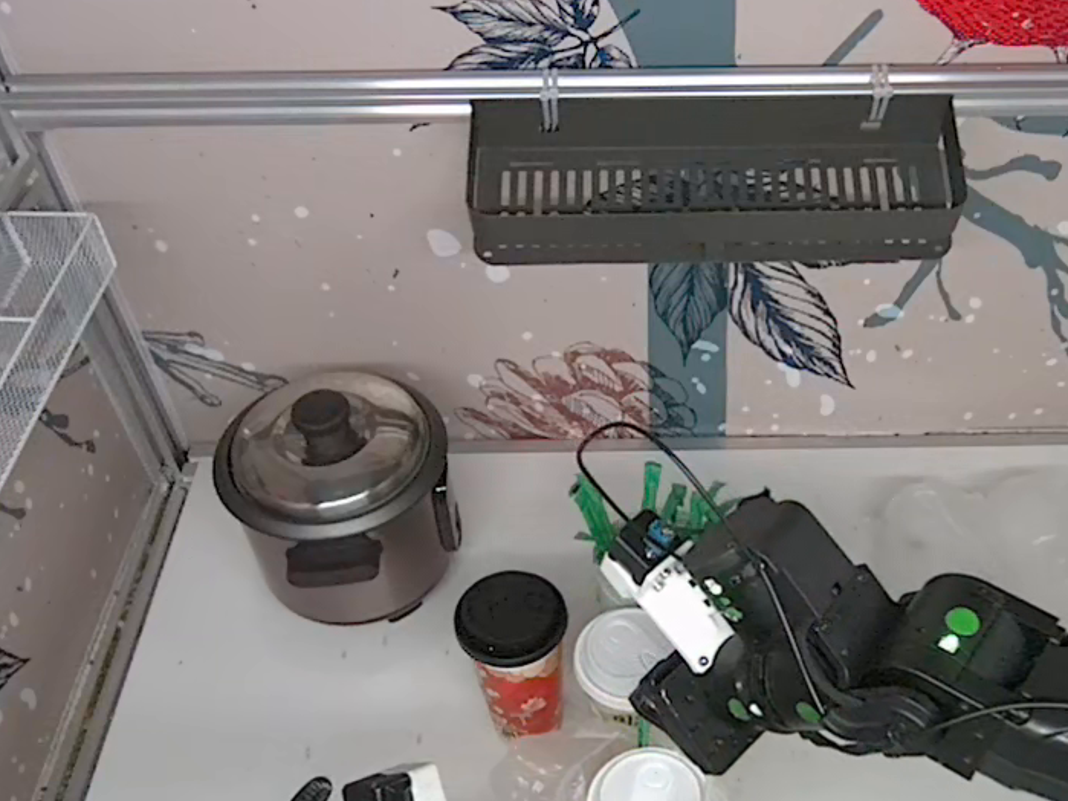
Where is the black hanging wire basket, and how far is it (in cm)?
(735, 179), 108.1 cm
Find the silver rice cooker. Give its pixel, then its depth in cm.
(339, 499), 93.6 cm
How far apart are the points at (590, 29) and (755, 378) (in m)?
0.42
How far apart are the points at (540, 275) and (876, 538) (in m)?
0.44
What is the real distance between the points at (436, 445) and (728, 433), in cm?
38.7
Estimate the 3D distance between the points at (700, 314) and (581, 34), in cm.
31.3
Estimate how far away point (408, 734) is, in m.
1.01
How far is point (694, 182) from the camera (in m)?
1.07
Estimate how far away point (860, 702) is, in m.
0.51
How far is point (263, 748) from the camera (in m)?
1.01
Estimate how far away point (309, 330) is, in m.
1.17
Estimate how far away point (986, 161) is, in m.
1.03
